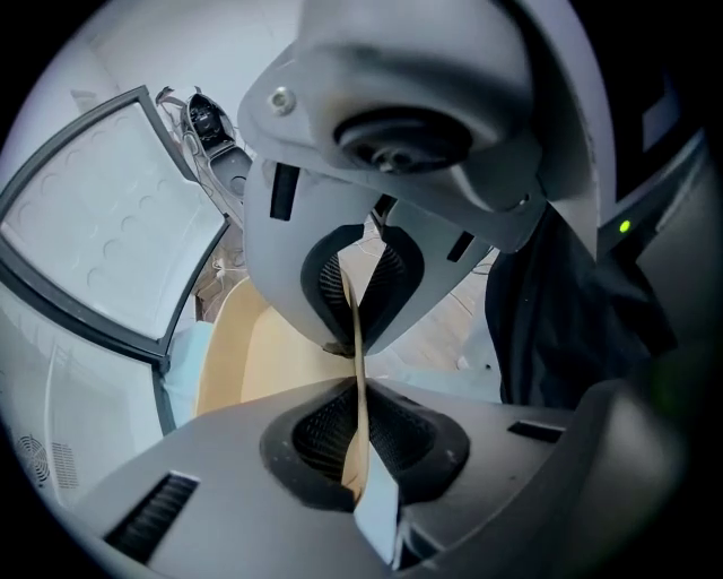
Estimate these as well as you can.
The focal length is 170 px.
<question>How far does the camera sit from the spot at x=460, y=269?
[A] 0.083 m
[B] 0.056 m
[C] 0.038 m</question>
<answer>[A]</answer>
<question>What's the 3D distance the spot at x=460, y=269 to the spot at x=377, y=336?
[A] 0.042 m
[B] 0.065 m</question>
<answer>[B]</answer>
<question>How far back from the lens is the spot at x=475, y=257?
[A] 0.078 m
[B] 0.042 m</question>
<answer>[A]</answer>
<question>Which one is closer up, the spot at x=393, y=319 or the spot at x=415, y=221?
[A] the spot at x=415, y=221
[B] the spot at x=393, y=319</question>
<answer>[A]</answer>
